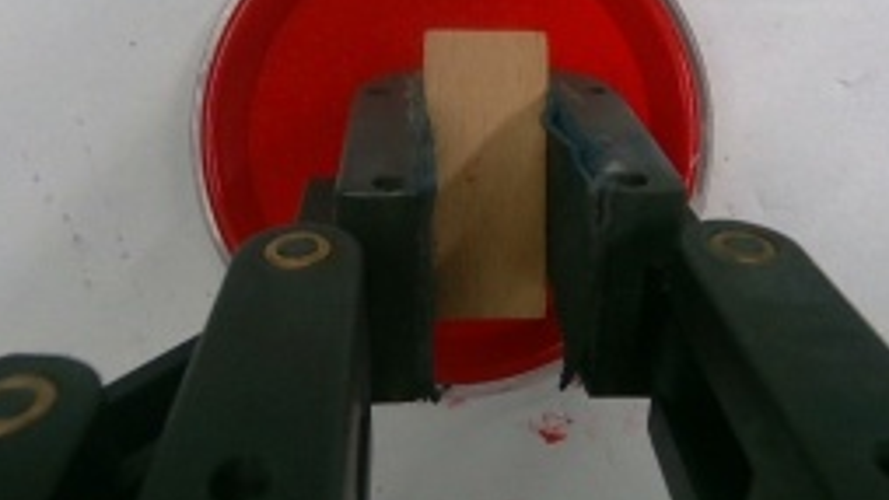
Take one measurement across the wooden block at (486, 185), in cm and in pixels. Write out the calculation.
Physical span ~ 3.9 cm
Edge pixels: (486, 33), (486, 316)
Span in pixels = 316 - 33 = 283 px
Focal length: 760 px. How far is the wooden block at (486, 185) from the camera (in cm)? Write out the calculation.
Distance = focal length * physical span / span in pixels = 760 * 3.9 / 283 = 10.5 cm
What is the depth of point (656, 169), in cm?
8.3
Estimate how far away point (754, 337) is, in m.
0.064
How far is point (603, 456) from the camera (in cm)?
12.9
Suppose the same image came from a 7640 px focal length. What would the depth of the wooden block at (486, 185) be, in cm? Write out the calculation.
Distance = focal length * physical span / span in pixels = 7640 * 3.9 / 283 = 105.3 cm
